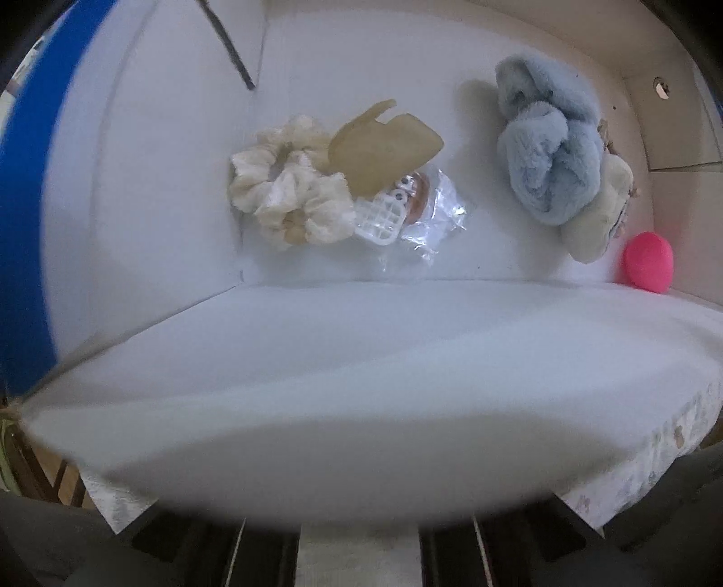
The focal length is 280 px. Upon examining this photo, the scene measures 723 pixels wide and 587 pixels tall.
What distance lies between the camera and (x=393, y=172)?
110mm

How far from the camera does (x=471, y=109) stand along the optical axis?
123 millimetres

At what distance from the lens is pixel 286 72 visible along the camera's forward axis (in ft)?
0.384

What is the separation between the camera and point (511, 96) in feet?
0.336
